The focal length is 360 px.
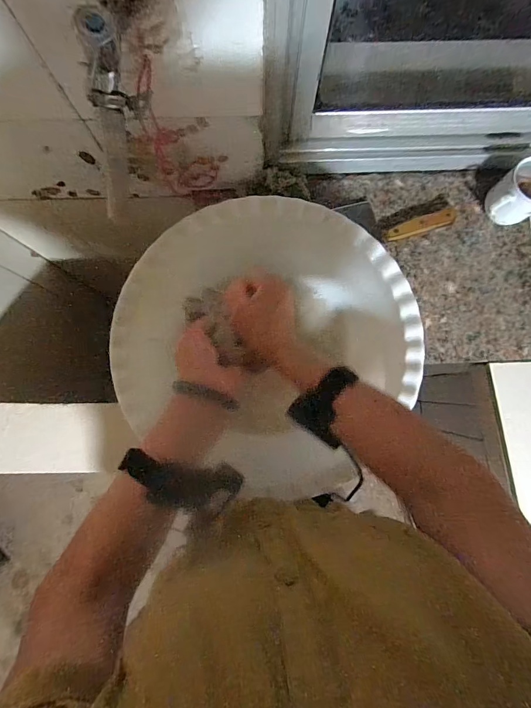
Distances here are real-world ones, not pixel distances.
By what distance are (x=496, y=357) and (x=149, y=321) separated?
1.760 feet

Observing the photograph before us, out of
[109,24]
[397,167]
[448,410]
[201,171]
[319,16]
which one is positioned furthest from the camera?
[448,410]

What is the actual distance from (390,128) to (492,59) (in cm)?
24.2

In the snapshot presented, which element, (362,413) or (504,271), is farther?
(504,271)

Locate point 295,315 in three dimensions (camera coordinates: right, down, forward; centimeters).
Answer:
(4.6, -6.1, 56.3)

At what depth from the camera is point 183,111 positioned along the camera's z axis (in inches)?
17.65

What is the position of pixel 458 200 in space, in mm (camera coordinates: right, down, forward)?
(327, -261, 612)

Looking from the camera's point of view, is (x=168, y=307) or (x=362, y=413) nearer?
(x=362, y=413)

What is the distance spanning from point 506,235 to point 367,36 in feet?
1.496

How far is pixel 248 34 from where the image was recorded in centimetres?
35.1

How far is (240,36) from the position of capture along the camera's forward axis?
0.353 m

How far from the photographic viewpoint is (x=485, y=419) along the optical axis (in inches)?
24.65

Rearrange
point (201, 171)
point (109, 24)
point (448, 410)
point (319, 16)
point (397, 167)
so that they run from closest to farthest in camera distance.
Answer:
point (109, 24), point (319, 16), point (201, 171), point (397, 167), point (448, 410)

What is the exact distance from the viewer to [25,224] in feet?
2.455

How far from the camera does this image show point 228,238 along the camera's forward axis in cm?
48.9

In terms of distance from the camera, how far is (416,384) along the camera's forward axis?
0.441 metres

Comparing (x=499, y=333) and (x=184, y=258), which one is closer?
(x=184, y=258)

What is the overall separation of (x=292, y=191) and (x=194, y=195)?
0.543 ft

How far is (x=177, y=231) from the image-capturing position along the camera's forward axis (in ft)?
1.512

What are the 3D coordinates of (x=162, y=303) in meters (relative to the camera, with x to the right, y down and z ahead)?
(-0.136, -0.067, 0.474)

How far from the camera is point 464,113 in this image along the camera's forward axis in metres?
0.564

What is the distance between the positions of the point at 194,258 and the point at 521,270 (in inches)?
21.16

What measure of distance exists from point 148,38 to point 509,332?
623mm
